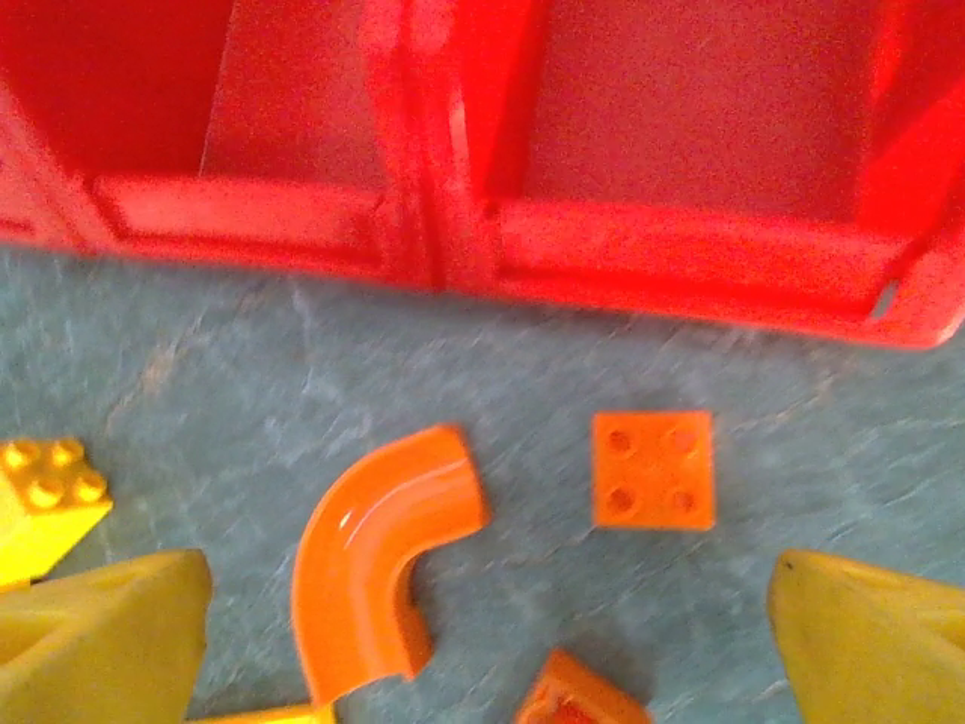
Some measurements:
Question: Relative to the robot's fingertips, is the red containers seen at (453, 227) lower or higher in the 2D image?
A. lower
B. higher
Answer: B

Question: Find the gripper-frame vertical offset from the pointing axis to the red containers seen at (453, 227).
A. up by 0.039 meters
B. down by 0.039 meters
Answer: A

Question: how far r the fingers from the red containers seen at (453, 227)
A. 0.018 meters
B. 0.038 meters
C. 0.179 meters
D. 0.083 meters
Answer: D

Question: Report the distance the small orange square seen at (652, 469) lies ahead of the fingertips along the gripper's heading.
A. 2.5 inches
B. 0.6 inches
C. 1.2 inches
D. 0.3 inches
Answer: A

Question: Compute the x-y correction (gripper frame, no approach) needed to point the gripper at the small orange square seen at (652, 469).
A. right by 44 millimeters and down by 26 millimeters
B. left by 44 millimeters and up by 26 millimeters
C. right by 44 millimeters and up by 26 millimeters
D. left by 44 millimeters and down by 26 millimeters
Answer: A

